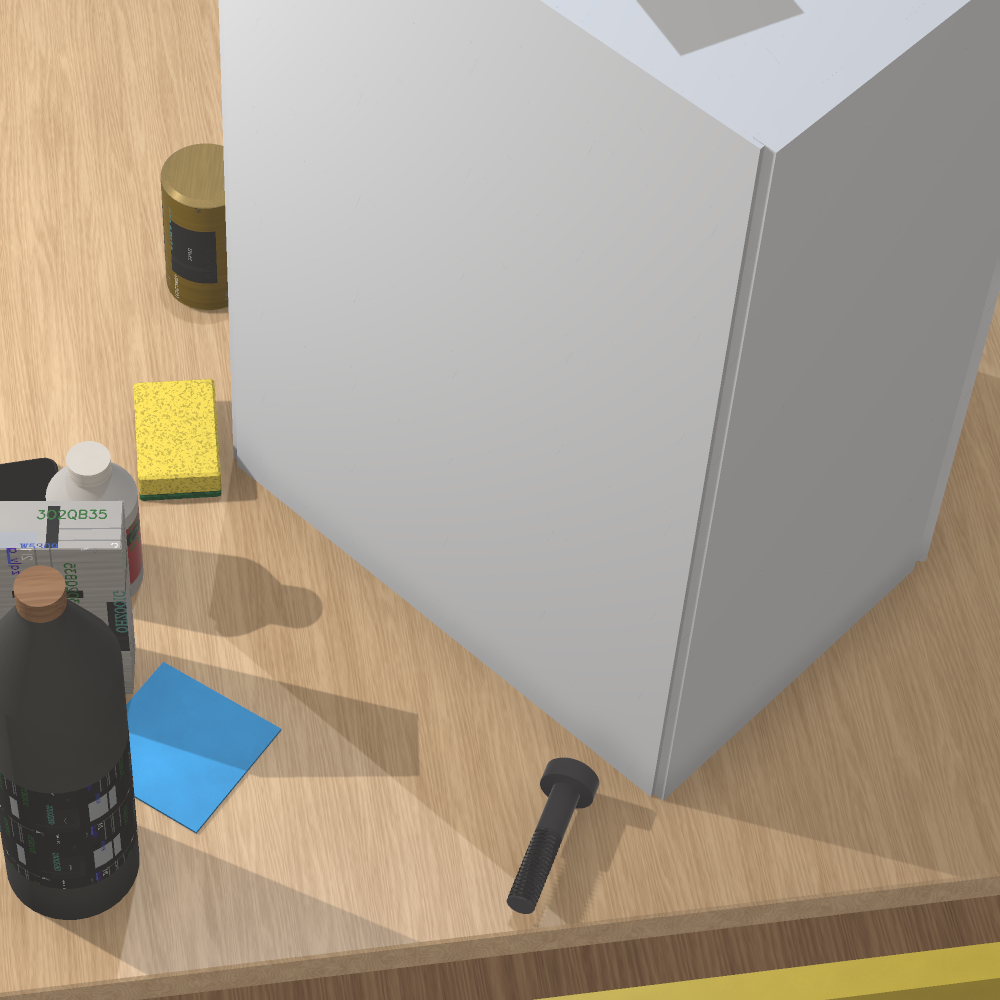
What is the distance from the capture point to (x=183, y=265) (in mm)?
2242

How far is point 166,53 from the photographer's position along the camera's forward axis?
8.040 ft

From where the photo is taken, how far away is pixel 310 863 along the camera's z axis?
1.986 meters

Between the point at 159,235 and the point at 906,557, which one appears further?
the point at 159,235

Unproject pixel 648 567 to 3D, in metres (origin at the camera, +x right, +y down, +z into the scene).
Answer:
(0.093, 0.042, 1.858)

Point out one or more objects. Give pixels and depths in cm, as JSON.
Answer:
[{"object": "can", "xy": [195, 226], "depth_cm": 220.2}, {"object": "sponge", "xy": [177, 440], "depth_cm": 216.6}]

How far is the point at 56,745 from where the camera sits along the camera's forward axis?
1787mm

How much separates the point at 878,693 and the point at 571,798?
0.247 m

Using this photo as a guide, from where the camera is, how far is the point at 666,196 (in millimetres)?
1619

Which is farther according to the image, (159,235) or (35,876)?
(159,235)

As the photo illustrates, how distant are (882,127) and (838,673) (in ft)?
1.901

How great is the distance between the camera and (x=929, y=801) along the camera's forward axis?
204.1 centimetres

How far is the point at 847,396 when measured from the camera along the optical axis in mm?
1836

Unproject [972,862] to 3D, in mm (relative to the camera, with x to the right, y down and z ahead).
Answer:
(319, 245, 2013)

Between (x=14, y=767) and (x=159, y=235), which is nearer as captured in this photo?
(x=14, y=767)

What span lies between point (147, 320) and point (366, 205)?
0.466 meters

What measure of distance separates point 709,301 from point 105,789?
0.505 meters

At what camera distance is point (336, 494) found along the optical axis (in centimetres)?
210.3
